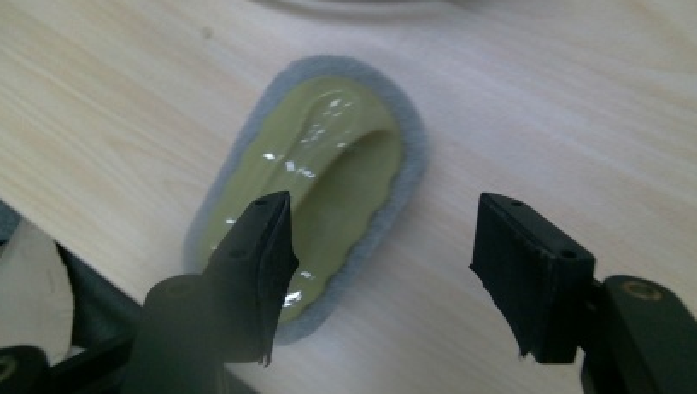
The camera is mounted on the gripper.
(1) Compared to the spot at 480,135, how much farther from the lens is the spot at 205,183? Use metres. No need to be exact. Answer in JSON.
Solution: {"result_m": 0.03}
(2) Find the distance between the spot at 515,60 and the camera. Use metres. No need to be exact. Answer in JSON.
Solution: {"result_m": 0.16}
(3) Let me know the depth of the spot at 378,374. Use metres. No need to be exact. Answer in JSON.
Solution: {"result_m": 0.19}
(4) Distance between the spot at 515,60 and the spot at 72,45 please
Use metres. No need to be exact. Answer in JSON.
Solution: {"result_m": 0.24}
